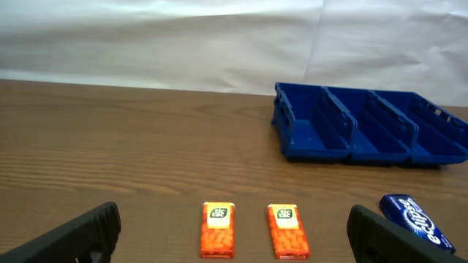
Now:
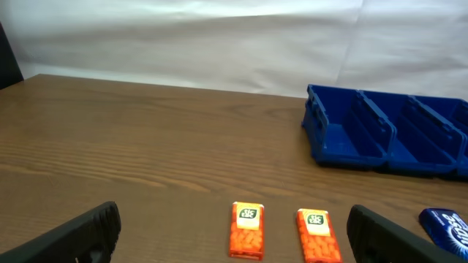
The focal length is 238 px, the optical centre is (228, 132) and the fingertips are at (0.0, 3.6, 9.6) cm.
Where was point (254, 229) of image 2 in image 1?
[224, 228]
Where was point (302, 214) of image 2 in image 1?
[272, 209]
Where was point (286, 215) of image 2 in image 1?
[257, 212]
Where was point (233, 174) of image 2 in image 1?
[204, 175]
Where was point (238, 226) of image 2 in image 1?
[208, 226]
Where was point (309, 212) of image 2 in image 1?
[279, 207]
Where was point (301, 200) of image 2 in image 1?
[271, 196]
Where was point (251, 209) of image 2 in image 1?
[221, 208]
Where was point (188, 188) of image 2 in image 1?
[157, 192]
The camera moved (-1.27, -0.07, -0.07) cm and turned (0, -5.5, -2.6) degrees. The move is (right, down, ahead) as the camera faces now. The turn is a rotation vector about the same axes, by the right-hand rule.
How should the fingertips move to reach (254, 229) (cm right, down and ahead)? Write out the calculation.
In image 1: (224, 228)
Lens distortion: small
With the camera's turn undone = (224, 228) rotated by (0, 5.5, 2.6) degrees = (243, 228)
Parallax in x = 243 - 254 = -11 px
Pixels from centre = 243 - 228 = 15 px
Depth = (focal length · move right - pixels from centre · move ahead) / parallax = (238 · (-1.27) - 15 · (-0.07)) / (-11) = (-302.26 - (-1.05)) / (-11) = -301.21 / (-11) = 27.4 cm
Right of the camera ≈ 2.9 cm
Down from the camera ≈ 11.3 cm
From the fingertips = (right, down, depth) - fingertips = (2.9, 11.3, 27.4) - (0.0, 3.6, 9.6) = (2.9, 7.7, 17.8) cm
Is that point where the fingertips would close? no
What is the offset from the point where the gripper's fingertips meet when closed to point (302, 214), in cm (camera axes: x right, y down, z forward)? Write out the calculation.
In image 1: (272, 209)
Lens distortion: small
With the camera's turn undone = (272, 209) rotated by (0, 5.5, 2.6) degrees = (292, 213)
Parallax in x = 292 - 302 = -10 px
Pixels from centre = 292 - 228 = 64 px
Depth = (focal length · move right - pixels from centre · move ahead) / parallax = (238 · (-1.27) - 64 · (-0.07)) / (-10) = (-302.26 - (-4.48)) / (-10) = -297.78 / (-10) = 29.8 cm
Right of the camera = (x - centre x) · depth / focal length = (302 - 228) · 29.8 / 238 = 9.3 cm
Down from the camera = (y - centre y) · depth / focal length = (214 - 132) · 29.8 / 238 = 10.3 cm
From the fingertips = (right, down, depth) - fingertips = (9.3, 10.3, 29.8) - (0.0, 3.6, 9.6) = (9.3, 6.7, 20.2) cm
Is that point where the fingertips would close? no
